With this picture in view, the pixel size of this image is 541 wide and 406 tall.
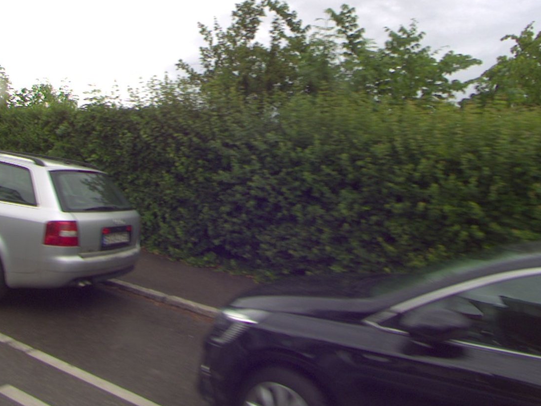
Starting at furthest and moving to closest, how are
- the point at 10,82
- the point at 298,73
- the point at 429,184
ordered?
the point at 10,82 → the point at 298,73 → the point at 429,184

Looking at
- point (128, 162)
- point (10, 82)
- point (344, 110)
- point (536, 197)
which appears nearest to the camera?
point (536, 197)

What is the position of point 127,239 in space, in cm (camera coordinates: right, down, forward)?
(-156, 38, 524)

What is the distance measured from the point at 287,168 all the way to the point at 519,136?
2.89 meters

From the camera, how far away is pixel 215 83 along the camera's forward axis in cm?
868

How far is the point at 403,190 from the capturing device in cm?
636

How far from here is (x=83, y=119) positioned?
29.3 feet

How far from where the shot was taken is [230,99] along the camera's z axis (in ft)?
26.8

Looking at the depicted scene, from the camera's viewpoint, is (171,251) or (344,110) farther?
(171,251)

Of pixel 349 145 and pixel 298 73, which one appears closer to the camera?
pixel 349 145

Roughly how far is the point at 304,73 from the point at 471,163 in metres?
3.45

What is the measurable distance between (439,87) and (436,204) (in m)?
5.43

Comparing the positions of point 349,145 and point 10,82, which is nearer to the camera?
point 349,145

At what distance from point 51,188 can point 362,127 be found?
427cm

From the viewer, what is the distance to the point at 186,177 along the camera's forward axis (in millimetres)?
7577

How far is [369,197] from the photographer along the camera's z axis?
6.47 meters

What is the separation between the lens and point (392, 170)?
20.9 feet

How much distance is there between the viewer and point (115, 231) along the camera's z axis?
5.06 meters

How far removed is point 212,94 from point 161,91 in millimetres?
935

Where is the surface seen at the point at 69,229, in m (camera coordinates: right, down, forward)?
(-1.92, 0.25, 4.53)

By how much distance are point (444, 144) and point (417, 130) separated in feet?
1.40

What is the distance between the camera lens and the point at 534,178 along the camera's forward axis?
5765 millimetres

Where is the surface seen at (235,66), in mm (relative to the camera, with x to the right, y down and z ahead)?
(-657, -2464, 9070)
